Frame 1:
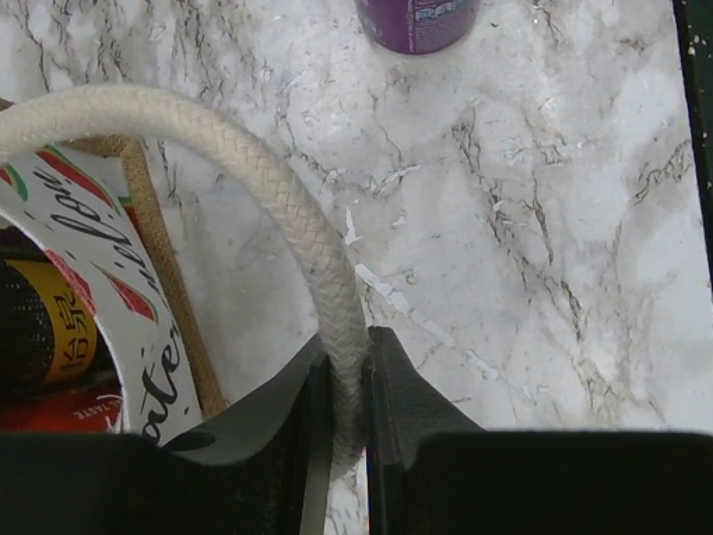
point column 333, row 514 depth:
28 cm
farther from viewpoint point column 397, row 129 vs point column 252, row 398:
point column 397, row 129
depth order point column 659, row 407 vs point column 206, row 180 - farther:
point column 206, row 180
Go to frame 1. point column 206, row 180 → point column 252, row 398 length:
23 cm
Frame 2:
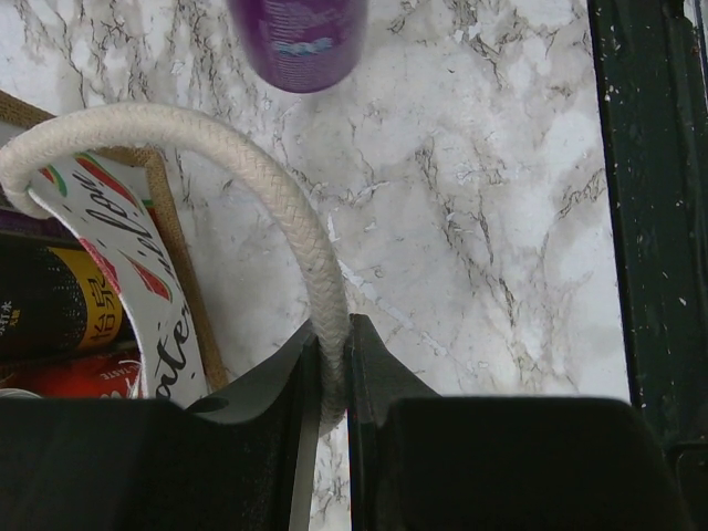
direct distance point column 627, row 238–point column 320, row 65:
21 cm
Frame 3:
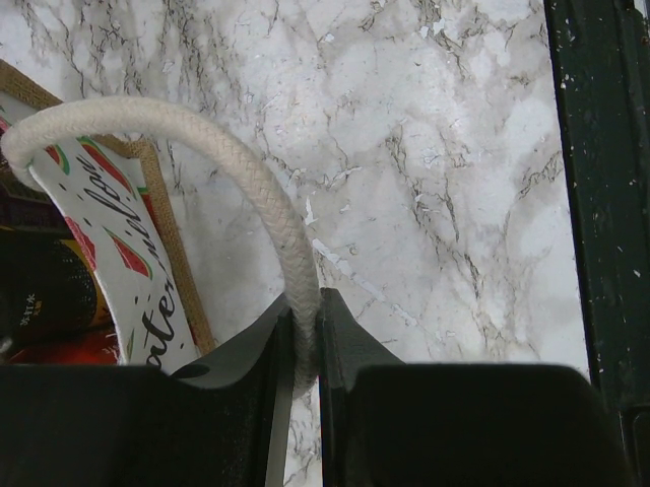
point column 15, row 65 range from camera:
31 cm
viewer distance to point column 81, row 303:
19 cm
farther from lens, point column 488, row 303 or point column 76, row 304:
point column 488, row 303
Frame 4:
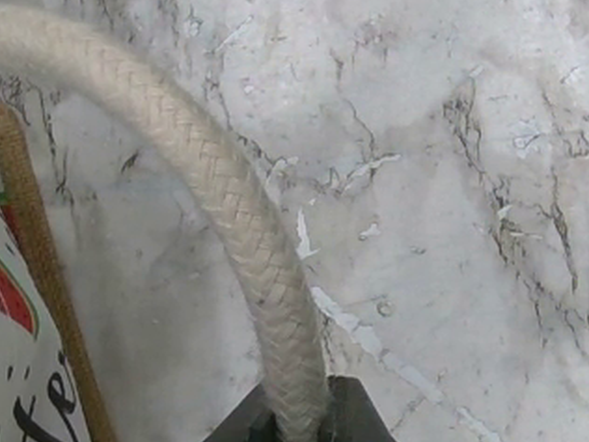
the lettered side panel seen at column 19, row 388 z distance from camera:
17 cm
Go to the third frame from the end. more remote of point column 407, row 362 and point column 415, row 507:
point column 407, row 362
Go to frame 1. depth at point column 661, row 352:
26 cm
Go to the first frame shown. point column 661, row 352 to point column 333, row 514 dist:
18 cm
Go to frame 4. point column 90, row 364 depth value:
29 cm
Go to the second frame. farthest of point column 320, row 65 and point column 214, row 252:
point column 214, row 252
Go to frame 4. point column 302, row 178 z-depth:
29 cm
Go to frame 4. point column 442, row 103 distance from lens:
28 cm
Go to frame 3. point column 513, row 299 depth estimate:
26 cm
